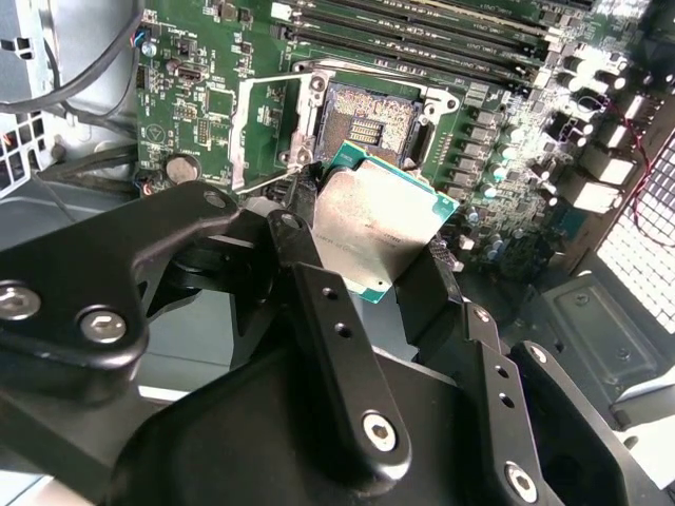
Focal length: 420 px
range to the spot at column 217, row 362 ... 34.7 centimeters
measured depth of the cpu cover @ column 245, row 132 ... 26.6 centimeters
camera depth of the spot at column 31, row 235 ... 25.8 centimeters
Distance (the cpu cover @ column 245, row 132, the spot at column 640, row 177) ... 24.1 centimeters
